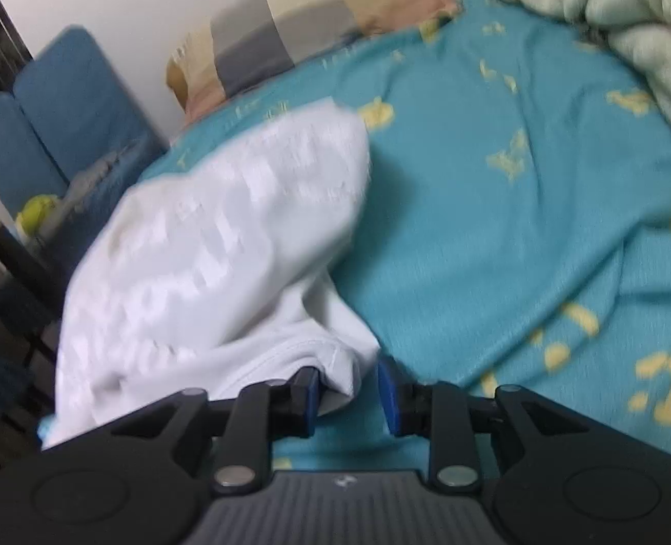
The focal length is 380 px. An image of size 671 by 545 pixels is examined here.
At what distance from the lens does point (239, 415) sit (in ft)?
0.26

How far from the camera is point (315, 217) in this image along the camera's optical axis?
20.6 centimetres

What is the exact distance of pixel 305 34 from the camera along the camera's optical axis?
733 millimetres

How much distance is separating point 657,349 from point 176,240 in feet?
0.93

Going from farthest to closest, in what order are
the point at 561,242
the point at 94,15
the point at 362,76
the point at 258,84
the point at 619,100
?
the point at 94,15 → the point at 258,84 → the point at 362,76 → the point at 619,100 → the point at 561,242

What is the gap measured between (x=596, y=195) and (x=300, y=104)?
0.45 m

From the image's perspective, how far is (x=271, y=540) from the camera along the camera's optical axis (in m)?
0.04

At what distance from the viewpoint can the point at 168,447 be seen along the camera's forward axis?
0.204 feet

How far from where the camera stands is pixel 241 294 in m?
0.17

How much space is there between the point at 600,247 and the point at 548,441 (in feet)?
0.43

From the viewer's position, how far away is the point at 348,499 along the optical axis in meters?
0.05

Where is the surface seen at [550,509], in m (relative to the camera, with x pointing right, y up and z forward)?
(0.032, -0.036, 0.042)

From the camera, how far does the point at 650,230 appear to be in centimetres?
14.9

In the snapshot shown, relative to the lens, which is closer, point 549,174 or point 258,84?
point 549,174

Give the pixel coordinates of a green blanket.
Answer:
(649,35)

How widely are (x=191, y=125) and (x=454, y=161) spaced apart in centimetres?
71.0

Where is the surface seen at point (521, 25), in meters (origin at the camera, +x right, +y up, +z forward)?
(0.293, 0.397, 0.461)

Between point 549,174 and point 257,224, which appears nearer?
point 257,224
